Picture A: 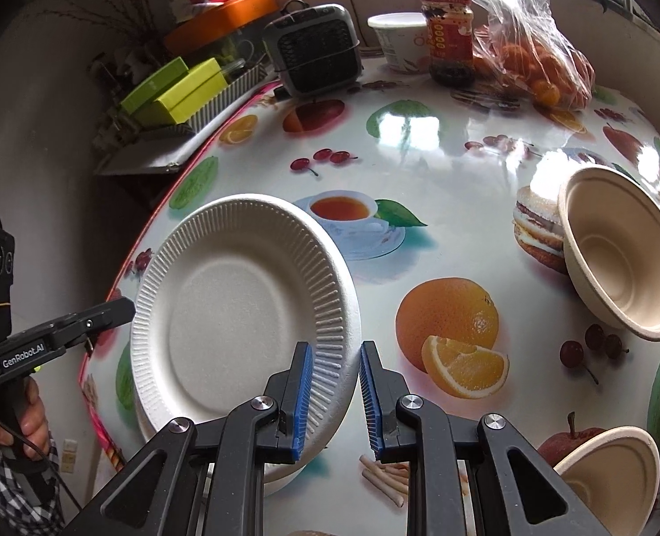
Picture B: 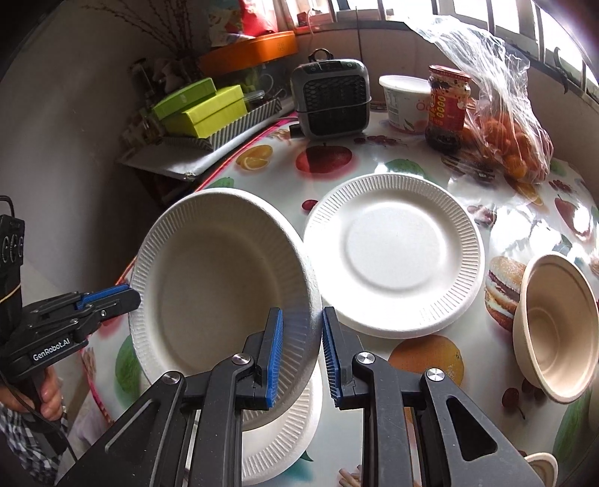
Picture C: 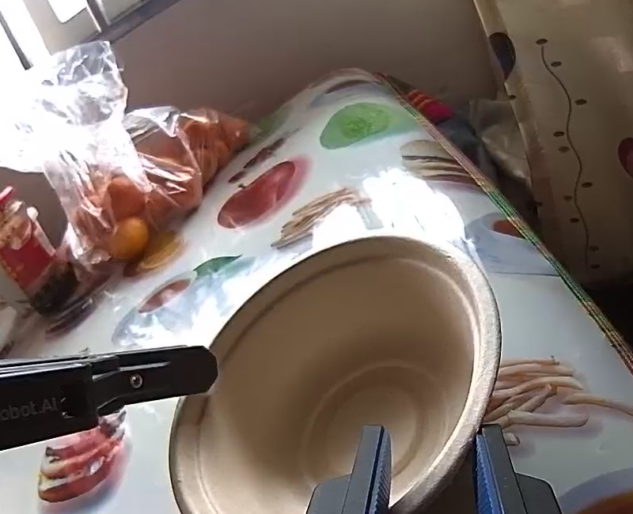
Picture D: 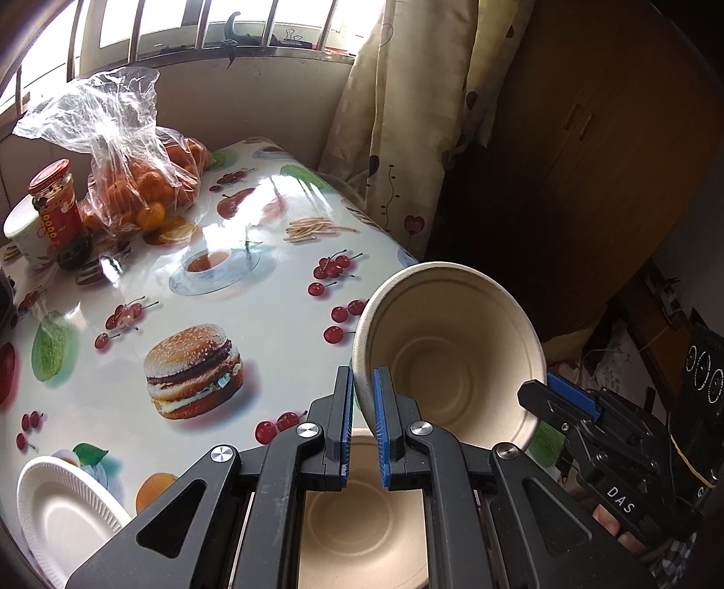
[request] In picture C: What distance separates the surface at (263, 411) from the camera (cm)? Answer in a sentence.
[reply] It's about 19.9 centimetres away.
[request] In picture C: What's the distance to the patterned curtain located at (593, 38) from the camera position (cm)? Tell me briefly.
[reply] 31.5 centimetres.
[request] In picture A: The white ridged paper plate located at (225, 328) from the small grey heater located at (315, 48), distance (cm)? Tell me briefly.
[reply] Approximately 34.3 centimetres.
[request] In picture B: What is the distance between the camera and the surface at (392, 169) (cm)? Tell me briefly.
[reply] 27.4 centimetres.
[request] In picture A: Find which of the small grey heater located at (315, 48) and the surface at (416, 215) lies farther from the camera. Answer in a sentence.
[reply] The small grey heater located at (315, 48) is more distant.
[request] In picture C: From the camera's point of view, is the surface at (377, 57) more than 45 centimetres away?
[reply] yes
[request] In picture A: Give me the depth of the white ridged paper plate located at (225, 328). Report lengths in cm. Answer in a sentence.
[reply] I'd say 15.1 centimetres.
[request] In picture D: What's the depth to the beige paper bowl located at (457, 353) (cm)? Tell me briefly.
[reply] 18.7 centimetres from the camera.
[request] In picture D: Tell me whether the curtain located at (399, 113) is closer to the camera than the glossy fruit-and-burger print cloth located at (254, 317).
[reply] no
